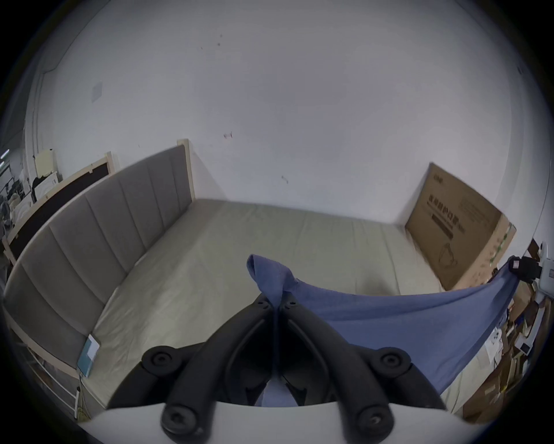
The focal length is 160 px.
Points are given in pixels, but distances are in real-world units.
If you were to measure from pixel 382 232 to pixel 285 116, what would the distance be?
86.2cm

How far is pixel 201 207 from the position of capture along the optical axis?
0.908m

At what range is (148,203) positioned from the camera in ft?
1.877

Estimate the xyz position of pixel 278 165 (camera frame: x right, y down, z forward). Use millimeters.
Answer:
(6, -313, 869)

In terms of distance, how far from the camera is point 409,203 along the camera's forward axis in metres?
0.889

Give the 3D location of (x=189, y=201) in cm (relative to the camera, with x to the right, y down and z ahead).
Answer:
(-54.7, -13.2, 92.9)

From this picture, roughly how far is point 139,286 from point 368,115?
1274mm

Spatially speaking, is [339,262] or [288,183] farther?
[288,183]

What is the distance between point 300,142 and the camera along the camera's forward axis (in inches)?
30.99

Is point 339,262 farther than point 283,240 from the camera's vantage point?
No

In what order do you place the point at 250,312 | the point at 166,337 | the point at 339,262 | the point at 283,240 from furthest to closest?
1. the point at 283,240
2. the point at 339,262
3. the point at 166,337
4. the point at 250,312

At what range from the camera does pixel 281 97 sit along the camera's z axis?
661 mm

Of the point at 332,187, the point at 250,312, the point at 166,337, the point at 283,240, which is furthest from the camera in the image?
the point at 332,187

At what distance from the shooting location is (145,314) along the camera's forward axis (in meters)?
0.356

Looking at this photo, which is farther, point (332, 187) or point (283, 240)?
point (332, 187)

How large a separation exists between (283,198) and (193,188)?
0.597 meters

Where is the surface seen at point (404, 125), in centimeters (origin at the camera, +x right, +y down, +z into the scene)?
(71.3, -54.2, 62.9)

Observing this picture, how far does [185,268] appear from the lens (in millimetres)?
538

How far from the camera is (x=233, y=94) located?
2.161ft

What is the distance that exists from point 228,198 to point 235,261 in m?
0.524

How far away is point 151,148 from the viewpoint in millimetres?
831

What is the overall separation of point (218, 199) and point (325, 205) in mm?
674

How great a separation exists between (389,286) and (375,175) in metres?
0.621
